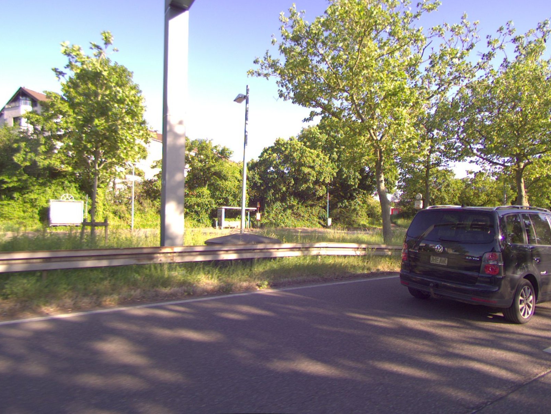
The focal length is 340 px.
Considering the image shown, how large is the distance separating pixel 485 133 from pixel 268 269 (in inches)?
757

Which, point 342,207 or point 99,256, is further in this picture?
point 342,207

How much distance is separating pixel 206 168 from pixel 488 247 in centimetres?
3269

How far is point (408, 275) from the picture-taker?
15.6 feet

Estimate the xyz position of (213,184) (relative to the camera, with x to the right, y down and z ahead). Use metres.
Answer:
(-6.96, -2.46, 37.60)

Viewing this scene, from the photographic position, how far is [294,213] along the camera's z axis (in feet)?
148

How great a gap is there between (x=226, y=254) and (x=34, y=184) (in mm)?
30619

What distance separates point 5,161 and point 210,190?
19740mm

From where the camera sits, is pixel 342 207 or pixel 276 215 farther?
pixel 342 207

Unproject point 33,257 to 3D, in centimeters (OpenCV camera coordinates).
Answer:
(-390, 77, 526)

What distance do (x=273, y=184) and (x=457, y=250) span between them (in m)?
35.8

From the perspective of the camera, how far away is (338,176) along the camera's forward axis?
43.3m

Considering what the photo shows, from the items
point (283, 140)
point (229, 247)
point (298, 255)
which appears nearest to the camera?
point (229, 247)

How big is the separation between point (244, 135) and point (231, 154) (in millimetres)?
23204

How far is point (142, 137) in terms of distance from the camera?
9.70 meters

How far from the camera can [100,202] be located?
1253 inches

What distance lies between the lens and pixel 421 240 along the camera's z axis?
4.66 meters

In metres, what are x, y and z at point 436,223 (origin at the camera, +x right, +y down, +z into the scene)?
(2.12, 0.21, 4.60)

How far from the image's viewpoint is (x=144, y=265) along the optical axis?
6.27m

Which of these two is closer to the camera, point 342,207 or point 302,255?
point 302,255

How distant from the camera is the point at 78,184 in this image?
105ft

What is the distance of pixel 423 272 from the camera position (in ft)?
15.2

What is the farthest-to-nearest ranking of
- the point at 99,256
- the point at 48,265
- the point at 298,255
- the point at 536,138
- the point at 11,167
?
1. the point at 11,167
2. the point at 536,138
3. the point at 298,255
4. the point at 99,256
5. the point at 48,265
